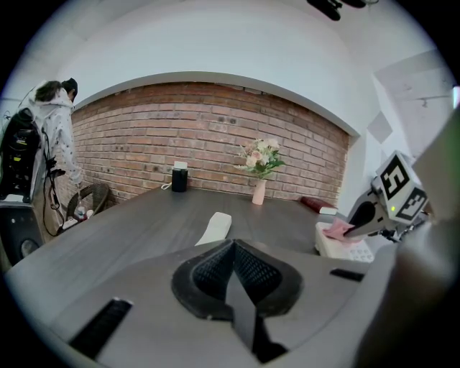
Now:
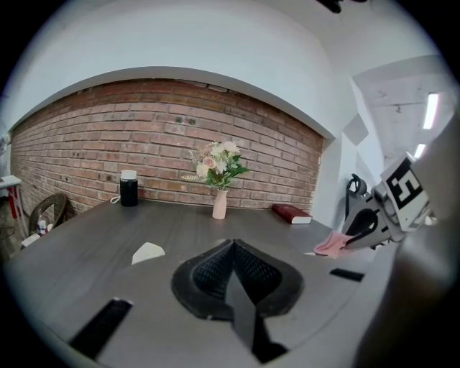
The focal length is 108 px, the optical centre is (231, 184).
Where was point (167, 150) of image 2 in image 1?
[211, 145]
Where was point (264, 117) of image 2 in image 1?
[295, 116]
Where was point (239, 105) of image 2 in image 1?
[273, 106]
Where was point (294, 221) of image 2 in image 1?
[321, 211]
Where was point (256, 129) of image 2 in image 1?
[288, 127]
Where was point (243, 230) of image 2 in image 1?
[280, 213]
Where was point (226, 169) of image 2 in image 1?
[268, 161]
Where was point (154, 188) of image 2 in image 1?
[199, 178]
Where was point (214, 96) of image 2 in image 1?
[250, 98]
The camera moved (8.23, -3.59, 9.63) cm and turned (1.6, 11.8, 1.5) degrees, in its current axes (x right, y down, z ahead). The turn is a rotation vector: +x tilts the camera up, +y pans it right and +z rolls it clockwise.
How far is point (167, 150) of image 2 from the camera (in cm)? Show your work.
Match in image 1: (211, 145)
Lens distortion: too large to triangulate
Depth: about 49.8 cm
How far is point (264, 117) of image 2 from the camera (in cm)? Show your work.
Match in image 1: (295, 116)
Lens distortion: too large to triangulate
Depth: about 60.6 cm
